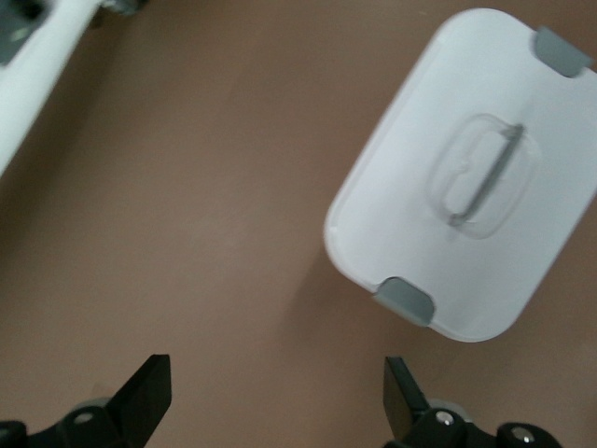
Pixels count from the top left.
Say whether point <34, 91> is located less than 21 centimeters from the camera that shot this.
No
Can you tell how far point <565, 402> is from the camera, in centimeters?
About 54.2 centimeters from the camera.
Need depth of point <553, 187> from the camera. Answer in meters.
Estimated at 0.383 meters.
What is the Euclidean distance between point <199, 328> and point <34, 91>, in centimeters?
Straight line: 35.1 centimeters.
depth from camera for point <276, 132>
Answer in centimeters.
Approximately 52.4 centimeters.
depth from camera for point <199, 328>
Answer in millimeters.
525 millimeters or so.
